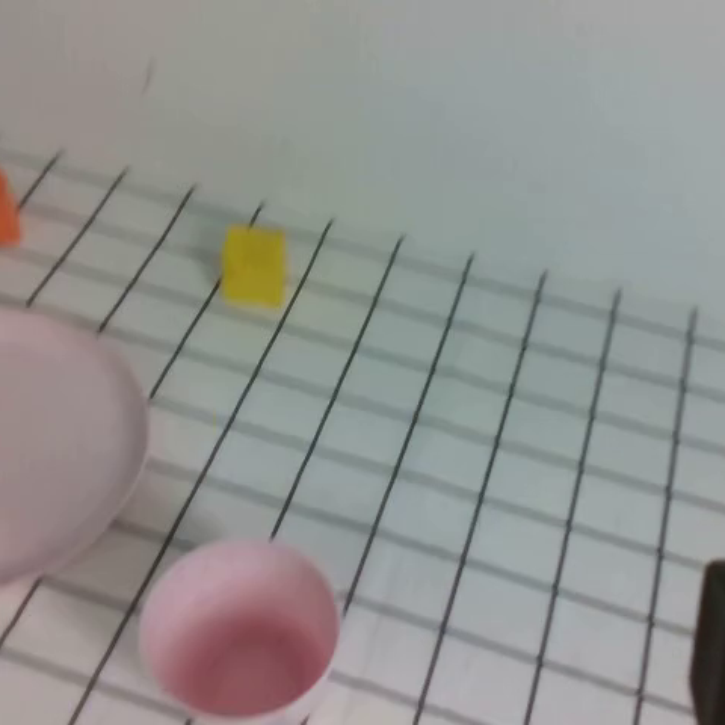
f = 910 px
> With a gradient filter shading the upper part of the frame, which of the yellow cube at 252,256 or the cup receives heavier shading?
the yellow cube
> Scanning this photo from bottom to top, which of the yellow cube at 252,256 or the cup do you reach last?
the yellow cube
